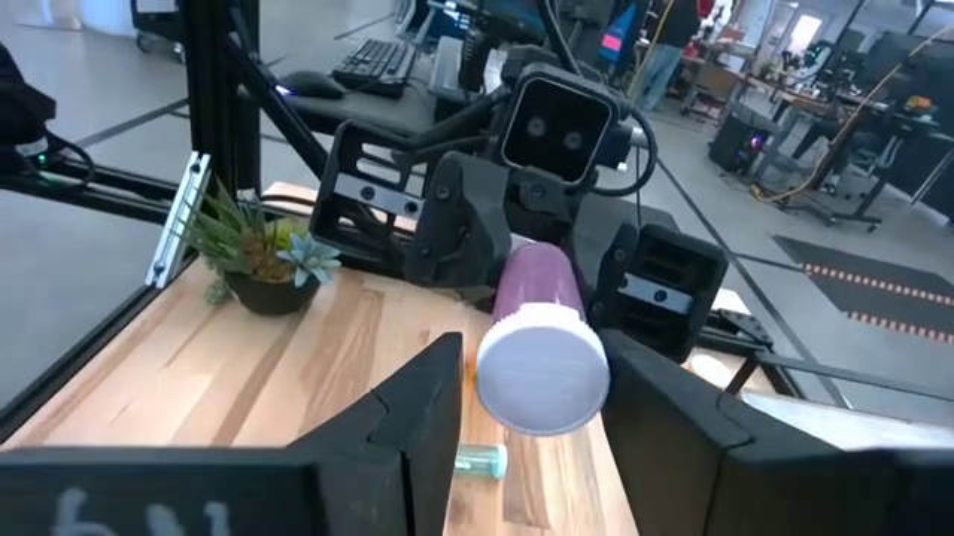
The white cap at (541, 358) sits 1.5 centimeters from the gripper's fingertips.
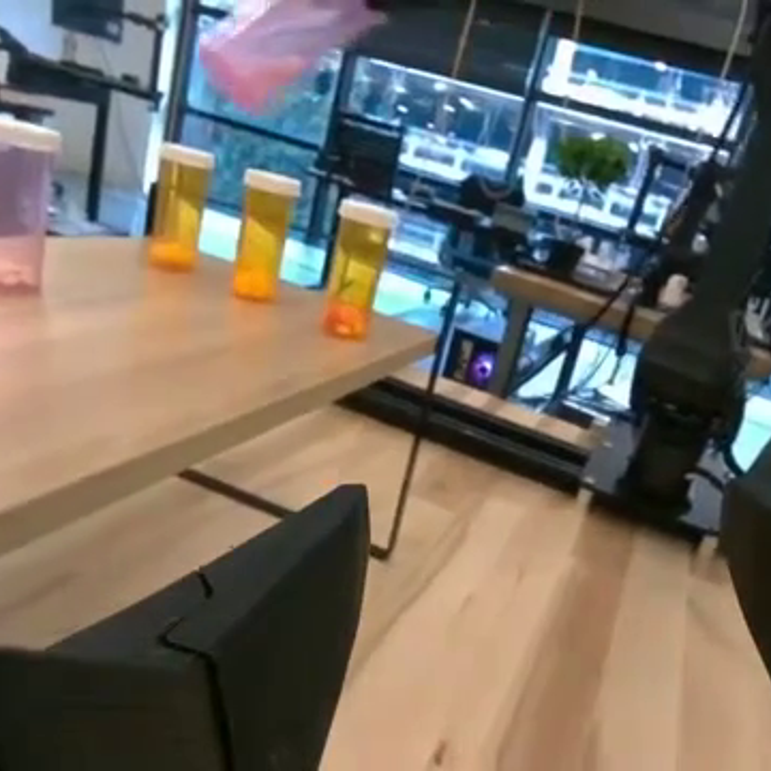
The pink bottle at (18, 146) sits 24.7 centimeters from the gripper's fingertips.
